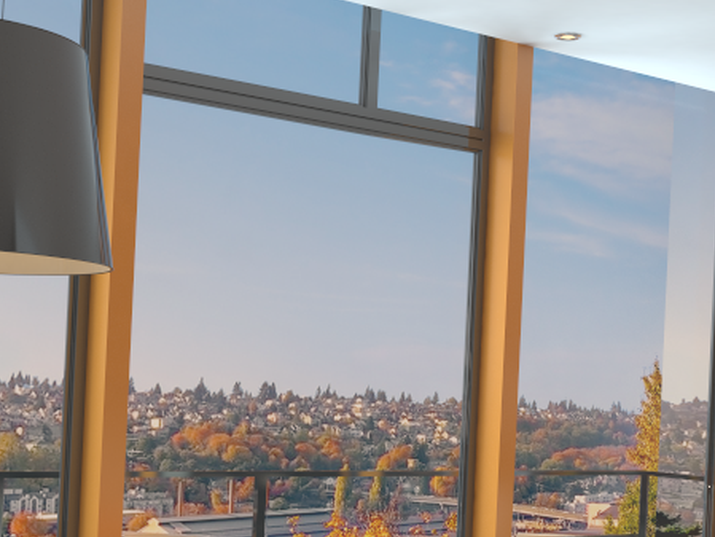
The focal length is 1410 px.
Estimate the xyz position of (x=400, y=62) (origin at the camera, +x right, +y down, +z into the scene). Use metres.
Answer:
(0.20, -0.98, 6.91)

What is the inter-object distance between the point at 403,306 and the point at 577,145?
1491 mm

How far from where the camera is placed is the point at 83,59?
2247 mm

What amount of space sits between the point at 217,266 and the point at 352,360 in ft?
2.85

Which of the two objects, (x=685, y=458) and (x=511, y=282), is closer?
(x=511, y=282)

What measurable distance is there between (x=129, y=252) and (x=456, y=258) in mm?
1976

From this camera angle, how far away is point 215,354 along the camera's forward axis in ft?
20.3

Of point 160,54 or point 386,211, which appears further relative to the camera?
point 386,211

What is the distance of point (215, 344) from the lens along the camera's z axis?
6193 millimetres

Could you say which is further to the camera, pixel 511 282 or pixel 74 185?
pixel 511 282

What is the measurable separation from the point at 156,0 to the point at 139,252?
3.53 feet

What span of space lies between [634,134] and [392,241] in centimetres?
186

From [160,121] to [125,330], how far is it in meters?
0.95

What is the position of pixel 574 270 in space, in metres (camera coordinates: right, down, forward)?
(1.15, 0.01, 7.63)

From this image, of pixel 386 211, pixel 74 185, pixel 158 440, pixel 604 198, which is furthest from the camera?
pixel 604 198

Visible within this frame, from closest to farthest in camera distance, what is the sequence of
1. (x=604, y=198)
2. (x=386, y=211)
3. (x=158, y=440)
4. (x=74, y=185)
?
(x=74, y=185), (x=158, y=440), (x=386, y=211), (x=604, y=198)

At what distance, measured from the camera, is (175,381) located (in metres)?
6.06

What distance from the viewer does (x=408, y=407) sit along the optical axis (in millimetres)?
6872

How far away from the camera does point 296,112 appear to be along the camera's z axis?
648 centimetres

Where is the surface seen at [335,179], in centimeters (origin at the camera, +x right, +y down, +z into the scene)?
(-11, -41, 664)

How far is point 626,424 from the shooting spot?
7.85 metres

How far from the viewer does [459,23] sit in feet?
22.3

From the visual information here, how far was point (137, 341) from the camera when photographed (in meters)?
5.95
